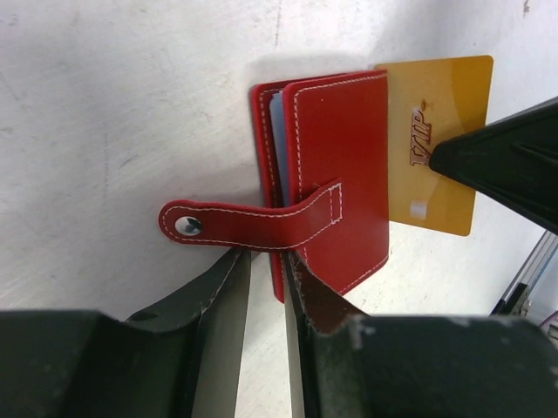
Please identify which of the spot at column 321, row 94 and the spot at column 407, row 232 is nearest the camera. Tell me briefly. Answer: I'd say the spot at column 321, row 94.
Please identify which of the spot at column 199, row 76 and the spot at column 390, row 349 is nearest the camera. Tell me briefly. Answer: I'd say the spot at column 390, row 349.
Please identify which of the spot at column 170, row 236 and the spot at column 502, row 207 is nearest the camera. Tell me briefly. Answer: I'd say the spot at column 170, row 236.
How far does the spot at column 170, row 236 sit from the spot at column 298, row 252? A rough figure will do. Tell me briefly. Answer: 2in or so.
